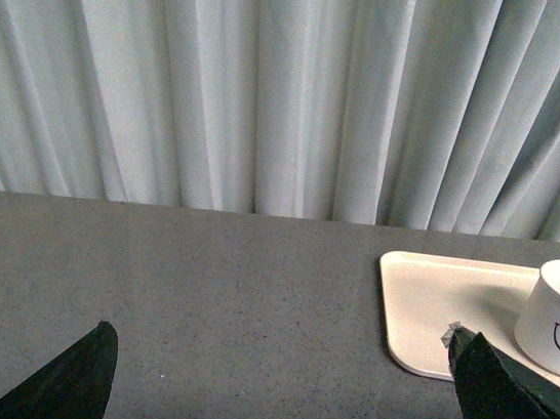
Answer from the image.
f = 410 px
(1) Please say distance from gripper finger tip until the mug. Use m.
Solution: 0.404 metres
